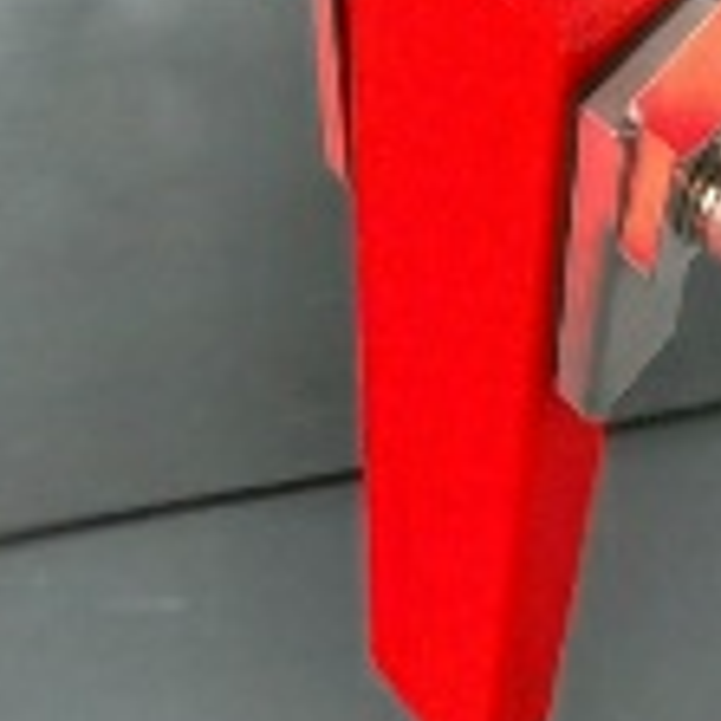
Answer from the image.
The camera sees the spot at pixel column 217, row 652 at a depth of 35.8 centimetres.
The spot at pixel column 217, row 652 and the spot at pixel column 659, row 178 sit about 27.8 centimetres from each other.
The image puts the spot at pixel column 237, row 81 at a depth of 36.2 centimetres.
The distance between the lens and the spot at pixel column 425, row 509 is 18.8 centimetres.
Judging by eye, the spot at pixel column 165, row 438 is 37.5 centimetres from the camera.
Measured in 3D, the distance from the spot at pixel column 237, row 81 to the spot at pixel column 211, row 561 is 13.0 centimetres.
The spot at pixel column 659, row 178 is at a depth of 10.8 centimetres.
